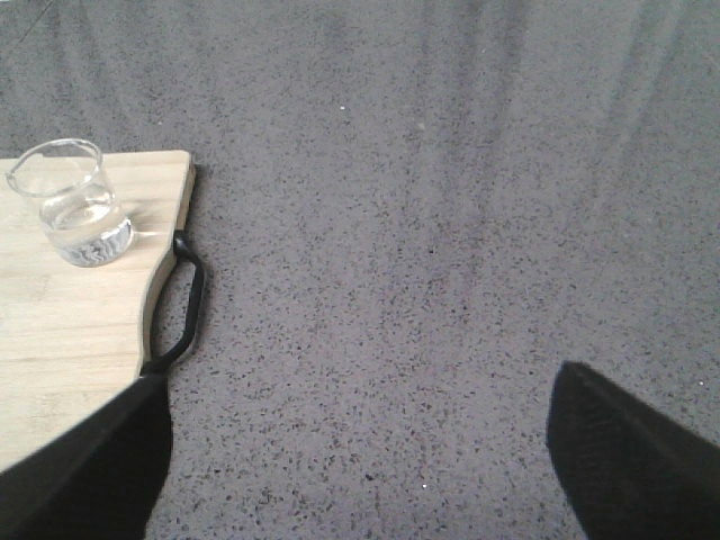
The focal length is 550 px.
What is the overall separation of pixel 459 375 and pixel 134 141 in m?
0.324

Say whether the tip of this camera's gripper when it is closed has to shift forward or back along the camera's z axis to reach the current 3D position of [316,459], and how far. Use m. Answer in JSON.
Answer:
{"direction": "forward", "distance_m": 0.153}

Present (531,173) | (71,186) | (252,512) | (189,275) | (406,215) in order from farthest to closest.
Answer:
(531,173) > (406,215) > (189,275) > (71,186) > (252,512)

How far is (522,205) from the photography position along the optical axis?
0.391 metres

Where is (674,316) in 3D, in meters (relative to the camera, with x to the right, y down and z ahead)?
(0.181, 0.034, 0.324)

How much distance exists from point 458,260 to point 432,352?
0.241 ft

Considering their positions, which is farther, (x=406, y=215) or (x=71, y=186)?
(x=406, y=215)

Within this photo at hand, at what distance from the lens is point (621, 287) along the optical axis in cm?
33.9

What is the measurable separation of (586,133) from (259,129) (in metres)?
0.267

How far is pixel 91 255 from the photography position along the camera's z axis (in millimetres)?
327

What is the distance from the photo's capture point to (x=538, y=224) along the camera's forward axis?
378 mm

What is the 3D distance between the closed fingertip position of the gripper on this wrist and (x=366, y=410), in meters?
0.176

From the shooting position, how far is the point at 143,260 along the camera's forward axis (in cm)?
33.7

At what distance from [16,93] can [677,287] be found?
0.558 meters

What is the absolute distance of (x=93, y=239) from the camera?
1.056 feet

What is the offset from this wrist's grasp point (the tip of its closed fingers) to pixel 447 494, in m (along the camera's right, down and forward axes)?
(0.038, 0.078, 0.141)

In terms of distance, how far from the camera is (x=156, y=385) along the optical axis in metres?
0.105

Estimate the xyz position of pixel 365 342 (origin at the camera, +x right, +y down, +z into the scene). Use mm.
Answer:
(0, 48, 315)

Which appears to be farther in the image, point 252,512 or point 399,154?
point 399,154

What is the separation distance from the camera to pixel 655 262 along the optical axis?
1.156ft

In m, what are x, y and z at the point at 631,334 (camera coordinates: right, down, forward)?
(0.152, 0.044, 0.316)

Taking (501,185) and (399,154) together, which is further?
(399,154)

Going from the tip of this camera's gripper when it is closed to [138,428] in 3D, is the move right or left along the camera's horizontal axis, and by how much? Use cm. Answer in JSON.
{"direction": "left", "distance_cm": 4.0}

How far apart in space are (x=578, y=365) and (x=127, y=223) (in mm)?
304

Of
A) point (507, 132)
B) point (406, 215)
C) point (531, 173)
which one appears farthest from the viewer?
point (507, 132)

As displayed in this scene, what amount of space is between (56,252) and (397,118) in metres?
0.276

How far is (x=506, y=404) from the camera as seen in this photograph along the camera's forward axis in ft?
0.946
